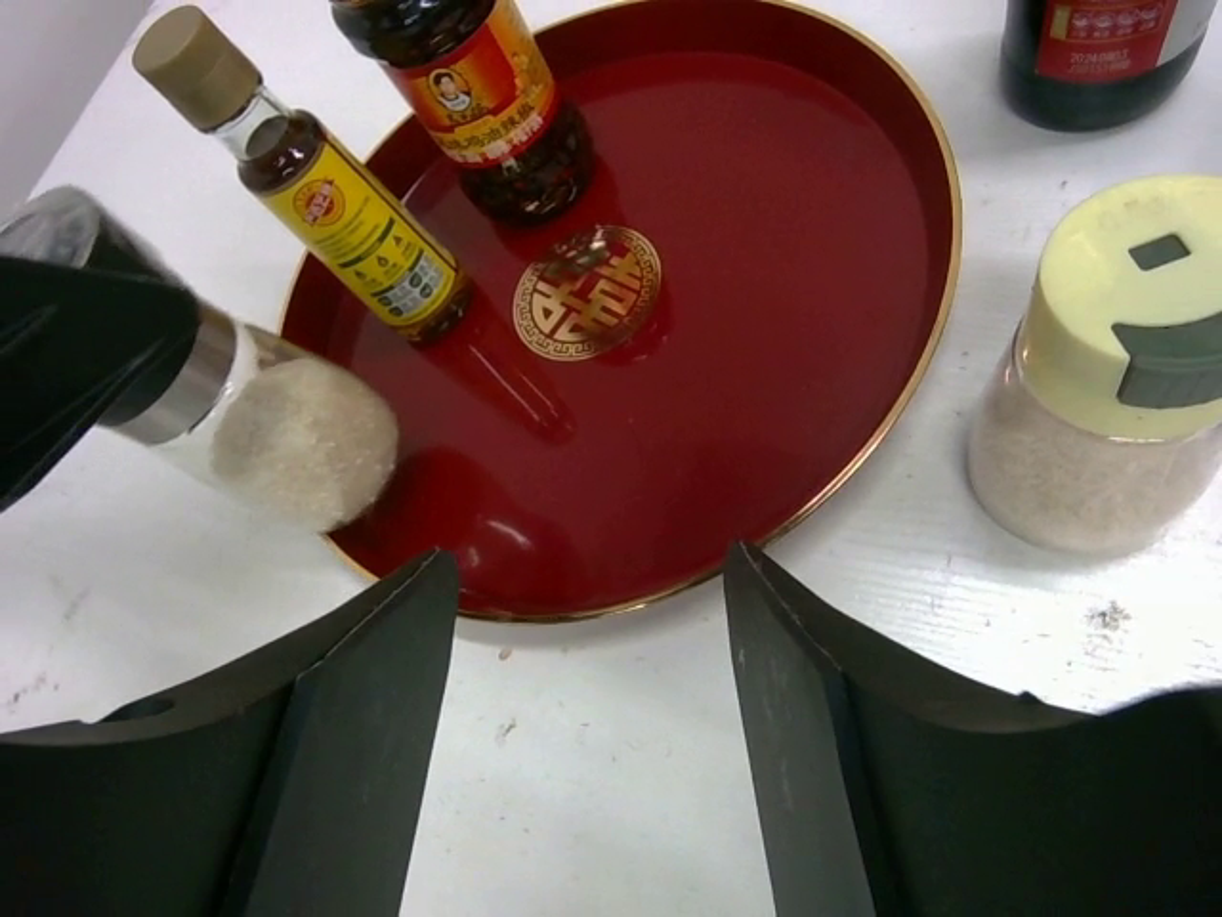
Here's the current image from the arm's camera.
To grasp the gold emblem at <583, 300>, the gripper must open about 6.9cm.
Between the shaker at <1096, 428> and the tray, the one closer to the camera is the shaker.
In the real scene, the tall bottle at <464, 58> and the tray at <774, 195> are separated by 13.4cm, point to point.
